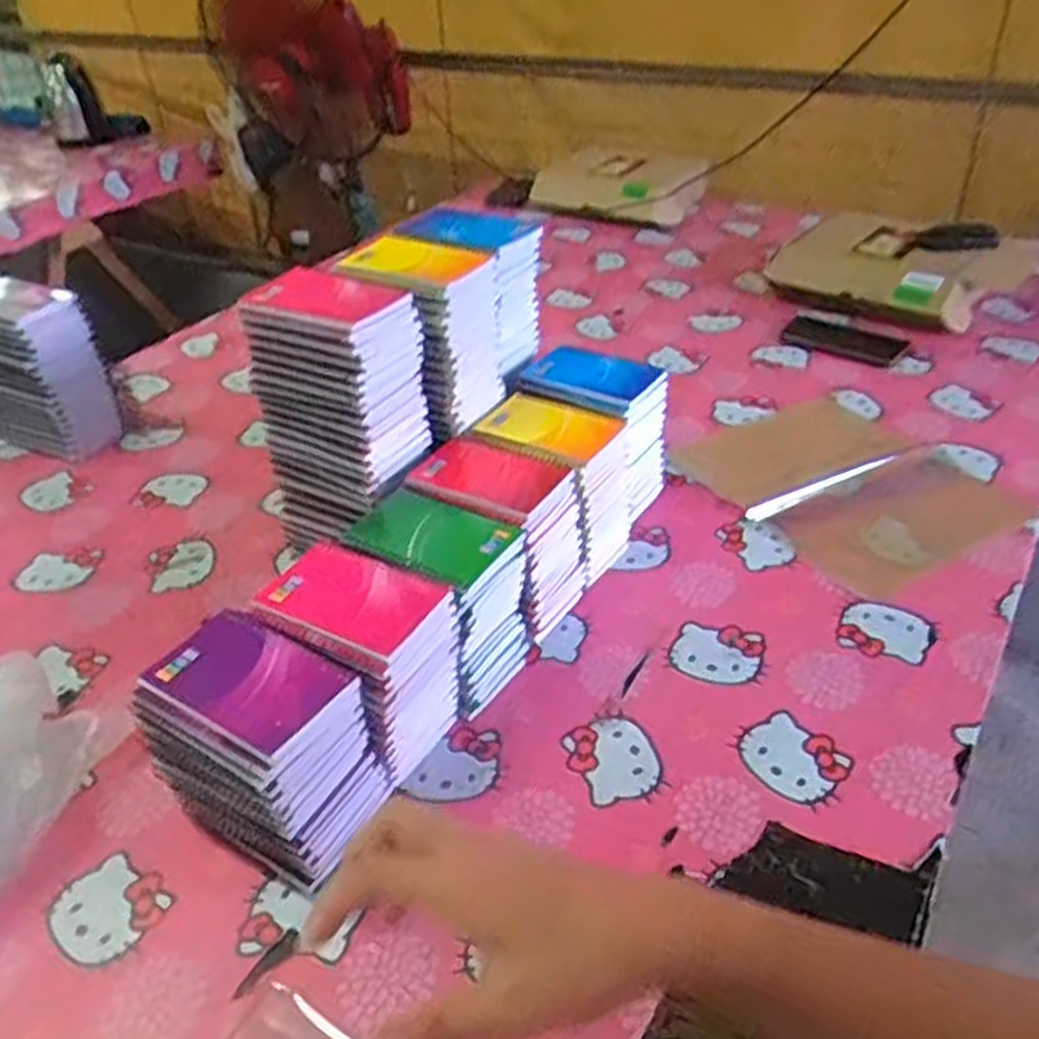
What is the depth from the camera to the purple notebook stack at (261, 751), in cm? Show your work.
Opposite edges: (157, 661), (369, 817)
Actual span across the view ≈ 18.6 cm
Apparent span = √((369 - 157)² + (817 - 661)²) = 263 px
Focal length ≈ 930 px
Depth = focal length × actual span / apparent span = 930 × 18.6 / 263 = 65.8 cm
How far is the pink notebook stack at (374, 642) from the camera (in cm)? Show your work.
Opposite edges: (311, 547), (453, 726)
Actual span across the view ≈ 17.8 cm
Apparent span = √((453 - 311)² + (726 - 547)²) = 228 px
Depth = focal length × actual span / apparent span = 930 × 17.8 / 228 = 72.6 cm
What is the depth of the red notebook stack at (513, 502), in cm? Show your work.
Opposite edges: (445, 443), (577, 601)
Actual span across the view ≈ 19.2 cm
Apparent span = √((577 - 445)² + (601 - 443)²) = 206 px
Depth = focal length × actual span / apparent span = 930 × 19.2 / 206 = 86.7 cm
